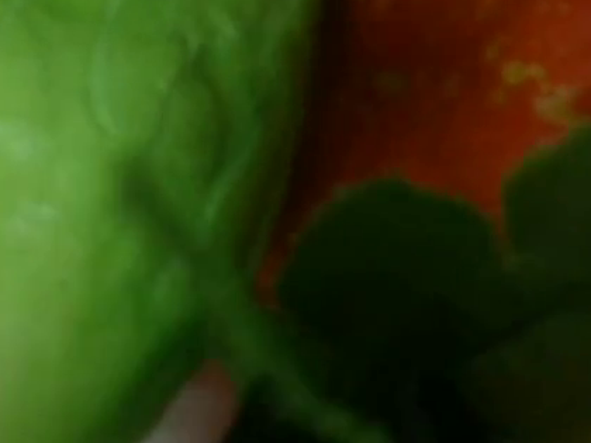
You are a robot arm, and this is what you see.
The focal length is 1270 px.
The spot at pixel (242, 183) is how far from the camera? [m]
Approx. 0.118 m.
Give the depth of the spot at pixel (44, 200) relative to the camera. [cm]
Approx. 10.7 cm.
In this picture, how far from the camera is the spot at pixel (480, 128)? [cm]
Approx. 12.2 cm.
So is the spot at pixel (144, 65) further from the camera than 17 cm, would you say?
No.
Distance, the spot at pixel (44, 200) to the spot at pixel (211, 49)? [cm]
Approx. 2.1 cm.
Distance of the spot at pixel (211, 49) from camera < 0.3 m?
Yes.
